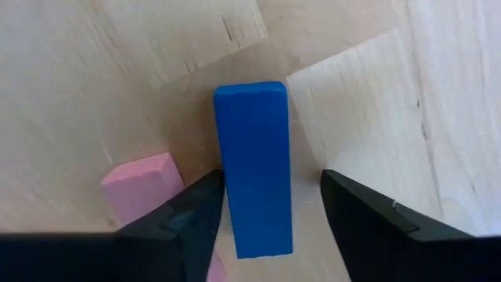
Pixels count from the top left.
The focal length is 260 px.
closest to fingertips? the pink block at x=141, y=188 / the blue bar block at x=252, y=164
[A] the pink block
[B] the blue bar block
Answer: B
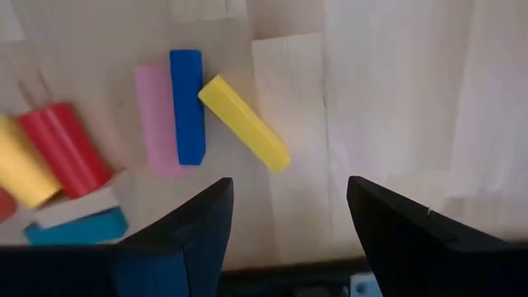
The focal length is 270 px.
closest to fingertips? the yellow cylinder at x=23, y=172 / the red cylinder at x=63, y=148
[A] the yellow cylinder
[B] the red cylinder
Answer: B
